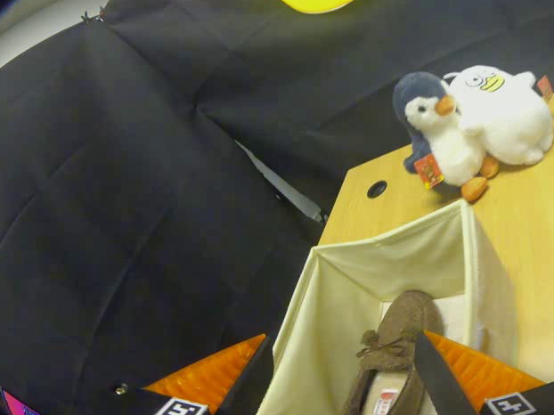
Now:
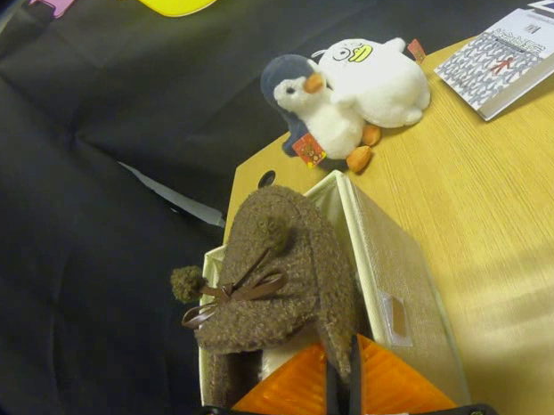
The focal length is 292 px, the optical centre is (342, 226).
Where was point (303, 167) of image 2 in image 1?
[418, 186]
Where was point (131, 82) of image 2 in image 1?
[257, 68]
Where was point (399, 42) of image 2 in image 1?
[529, 76]
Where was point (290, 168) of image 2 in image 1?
[404, 183]
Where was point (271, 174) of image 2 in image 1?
[382, 184]
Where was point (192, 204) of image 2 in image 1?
[294, 193]
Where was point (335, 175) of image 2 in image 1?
[459, 206]
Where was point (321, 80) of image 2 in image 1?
[452, 104]
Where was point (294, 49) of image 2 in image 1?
[423, 65]
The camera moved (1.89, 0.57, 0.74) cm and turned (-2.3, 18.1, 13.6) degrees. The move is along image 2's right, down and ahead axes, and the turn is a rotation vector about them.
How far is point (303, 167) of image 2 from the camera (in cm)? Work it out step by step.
Same point in image 1: (418, 186)
Lens distortion: too large to triangulate
Depth ≈ 57.8 cm
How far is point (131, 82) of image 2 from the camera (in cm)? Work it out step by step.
Same point in image 1: (257, 68)
Lens distortion: too large to triangulate
Depth ≈ 53.7 cm
